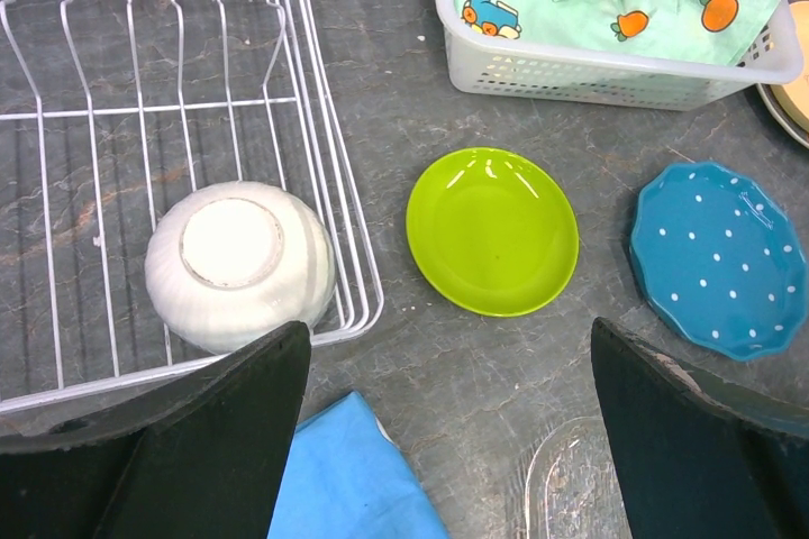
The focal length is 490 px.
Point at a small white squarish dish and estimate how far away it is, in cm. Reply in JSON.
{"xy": [239, 255], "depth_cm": 27.3}
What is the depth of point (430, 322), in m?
0.386
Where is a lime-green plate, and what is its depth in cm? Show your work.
Pixel: (491, 219)
Edge pixels: (407, 232), (576, 232)
Size in pixels = 576 - 407 = 169 px
True size ~ 14.9 cm
Distance = focal length * true size / size in pixels = 490 * 14.9 / 169 = 43.2 cm
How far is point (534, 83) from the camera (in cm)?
43.3
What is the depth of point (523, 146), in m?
0.460
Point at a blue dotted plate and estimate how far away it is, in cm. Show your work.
Pixel: (719, 264)
Edge pixels: (646, 185), (791, 337)
Size in pixels = sqrt((791 - 646)**2 + (337 - 185)**2) = 210 px
True size ~ 19.4 cm
Distance = focal length * true size / size in pixels = 490 * 19.4 / 210 = 45.3 cm
